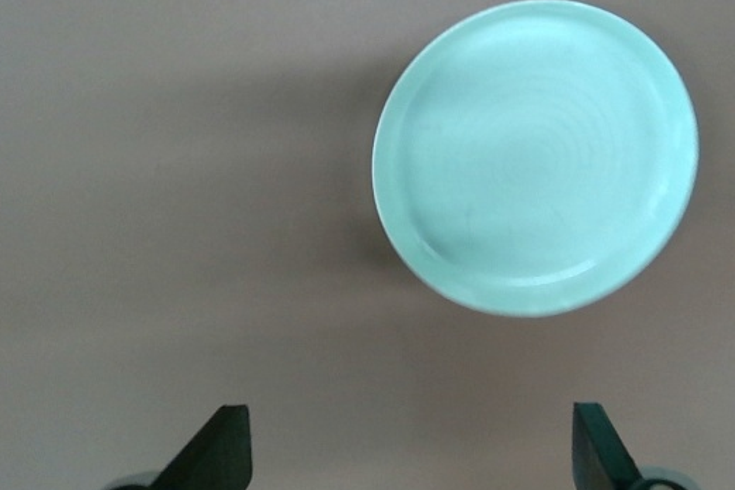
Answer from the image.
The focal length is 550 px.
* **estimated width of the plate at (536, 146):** 18.6 cm
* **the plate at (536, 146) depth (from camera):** 32.0 cm
